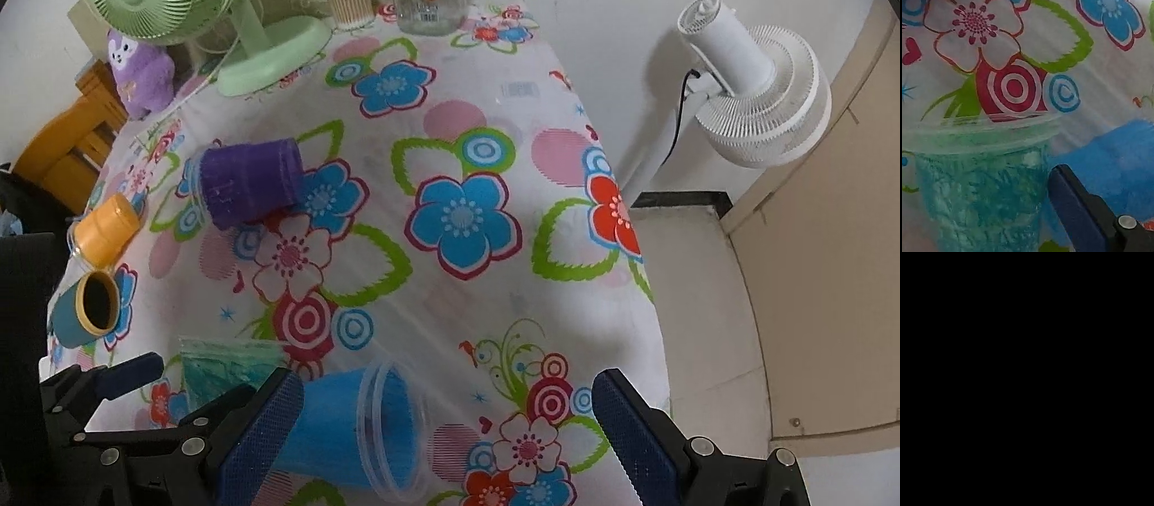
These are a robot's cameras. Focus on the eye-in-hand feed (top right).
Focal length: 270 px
Is point [1063, 197] out past 27 cm from the camera?
No
Is point [914, 180] out past 6 cm from the camera?
Yes
Is point [1083, 229] out past 5 cm from the camera?
Yes
Is point [1005, 211] out past 4 cm from the camera?
Yes
